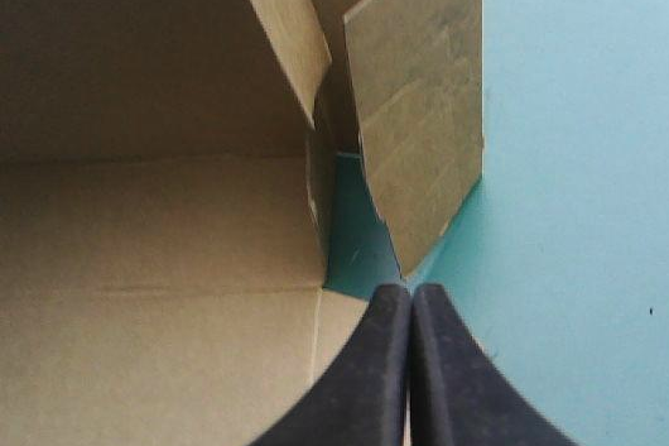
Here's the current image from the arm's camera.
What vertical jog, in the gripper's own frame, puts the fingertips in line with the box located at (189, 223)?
10.6 centimeters down

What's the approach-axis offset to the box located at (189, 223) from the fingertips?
roughly 26.5 centimeters

